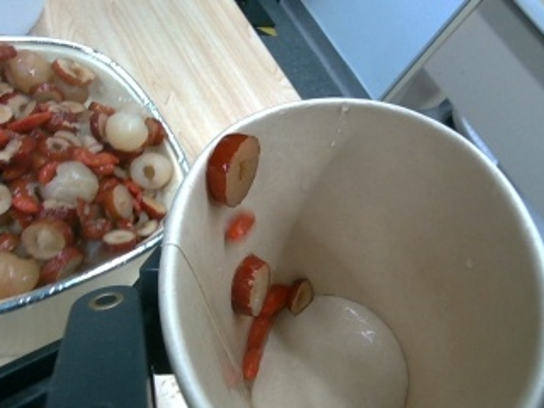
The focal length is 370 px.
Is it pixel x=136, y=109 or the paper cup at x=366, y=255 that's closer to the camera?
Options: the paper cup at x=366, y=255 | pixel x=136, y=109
the paper cup at x=366, y=255
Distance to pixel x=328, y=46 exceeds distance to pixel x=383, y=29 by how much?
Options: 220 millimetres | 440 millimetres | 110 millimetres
220 millimetres
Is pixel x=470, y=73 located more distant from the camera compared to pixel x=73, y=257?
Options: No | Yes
Yes
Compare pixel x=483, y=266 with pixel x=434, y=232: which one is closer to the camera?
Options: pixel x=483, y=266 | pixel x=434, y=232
pixel x=483, y=266
